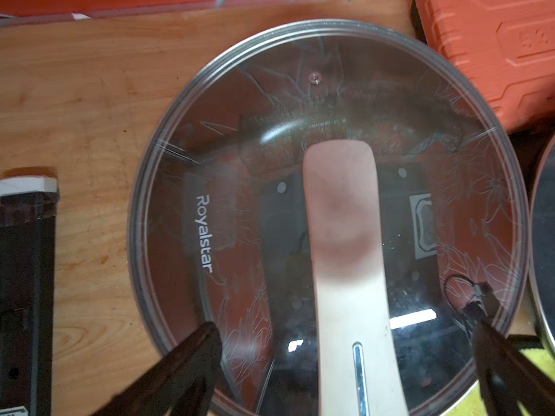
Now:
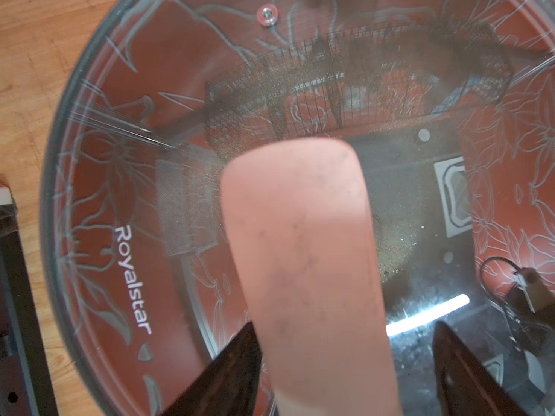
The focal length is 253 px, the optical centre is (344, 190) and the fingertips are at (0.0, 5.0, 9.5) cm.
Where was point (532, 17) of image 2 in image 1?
[471, 103]
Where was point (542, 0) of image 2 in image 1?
[473, 93]
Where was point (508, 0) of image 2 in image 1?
[455, 88]
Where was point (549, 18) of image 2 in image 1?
[480, 105]
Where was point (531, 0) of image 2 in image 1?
[469, 91]
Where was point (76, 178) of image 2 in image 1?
[162, 165]
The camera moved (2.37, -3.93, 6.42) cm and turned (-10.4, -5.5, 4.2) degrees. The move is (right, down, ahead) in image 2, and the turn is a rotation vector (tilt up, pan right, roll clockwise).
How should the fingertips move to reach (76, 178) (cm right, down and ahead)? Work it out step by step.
In image 1: (162, 165)
Lens distortion: small
Without the rotation = (162, 165) rotated by (10.4, 5.5, -4.2) degrees = (189, 133)
Parallax in x = 189 − 76 = 113 px
Pixels from centre = 189 − 344 = -155 px
Depth = (focal length × move right − pixels from centre × move ahead) / parallax = (253 × 2.37 − (-155) × 6.42) / 113 = (599.61 − (-995.1)) / 113 = 1594.71 / 113 = 14.1 cm
Right of the camera = (x − centre x) × depth / focal length = (76 − 344) × 14.1 / 253 = -14.9 cm
Down from the camera = (y − centre y) × depth / focal length = (178 − 190) × 14.1 / 253 = -0.7 cm
From the fingertips = (right, down, depth) − fingertips = (-14.9, -0.7, 14.1) − (0.0, 5.0, 9.5) = (-14.9, -5.7, 4.6) cm
If I closed now, would that point be between the fingertips? no
